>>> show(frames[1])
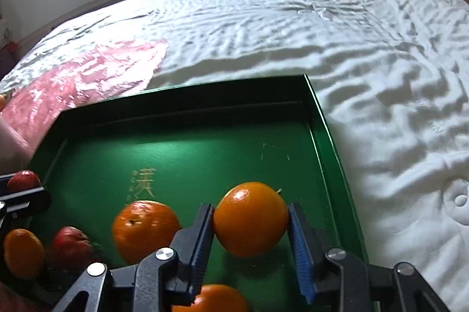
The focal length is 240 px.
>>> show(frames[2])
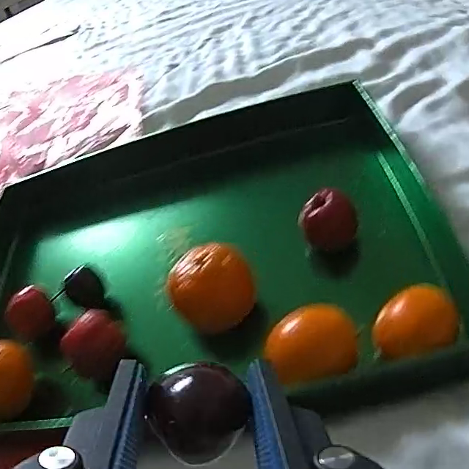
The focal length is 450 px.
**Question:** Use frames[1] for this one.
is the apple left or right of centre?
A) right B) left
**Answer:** B) left

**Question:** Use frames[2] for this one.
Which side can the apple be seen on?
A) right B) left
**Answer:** A) right

